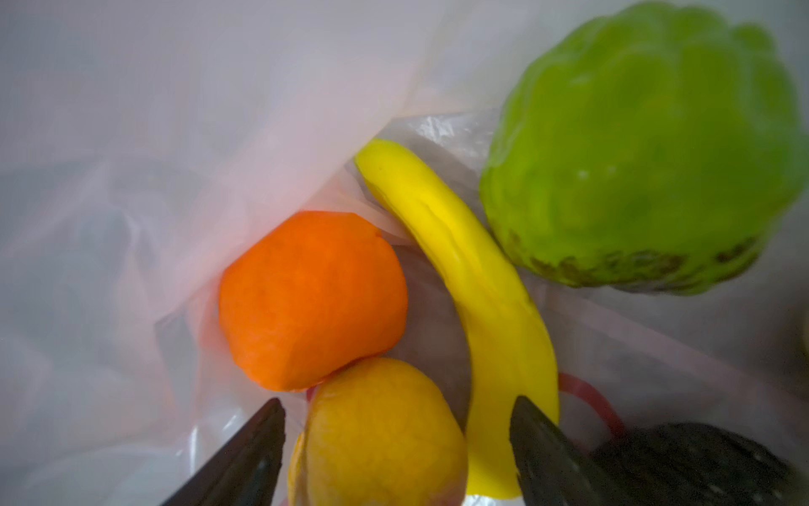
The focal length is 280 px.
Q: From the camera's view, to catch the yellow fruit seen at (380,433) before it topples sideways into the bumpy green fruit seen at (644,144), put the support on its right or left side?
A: Right
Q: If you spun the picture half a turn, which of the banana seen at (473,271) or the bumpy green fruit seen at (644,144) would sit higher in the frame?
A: The banana
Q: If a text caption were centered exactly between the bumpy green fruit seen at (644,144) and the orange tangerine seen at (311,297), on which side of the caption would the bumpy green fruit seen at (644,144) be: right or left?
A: Right
